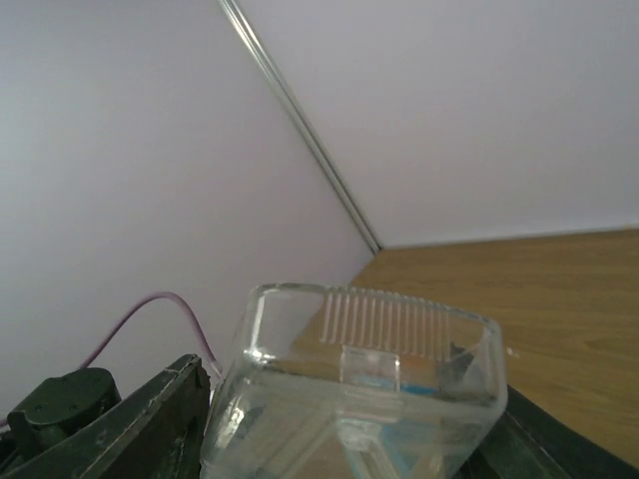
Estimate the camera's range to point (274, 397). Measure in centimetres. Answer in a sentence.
The estimated depth of point (274, 397) from the camera is 6.3 centimetres.
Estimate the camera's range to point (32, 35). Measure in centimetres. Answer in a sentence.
The estimated depth of point (32, 35) from the camera is 65.1 centimetres.
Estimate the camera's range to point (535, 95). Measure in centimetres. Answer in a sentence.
The estimated depth of point (535, 95) from the camera is 55.6 centimetres.
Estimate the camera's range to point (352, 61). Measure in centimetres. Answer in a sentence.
The estimated depth of point (352, 61) from the camera is 73.5 centimetres.
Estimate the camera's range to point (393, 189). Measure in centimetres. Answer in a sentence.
The estimated depth of point (393, 189) from the camera is 86.7 centimetres.
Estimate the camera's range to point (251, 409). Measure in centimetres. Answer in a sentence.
The estimated depth of point (251, 409) from the camera is 6.5 centimetres.
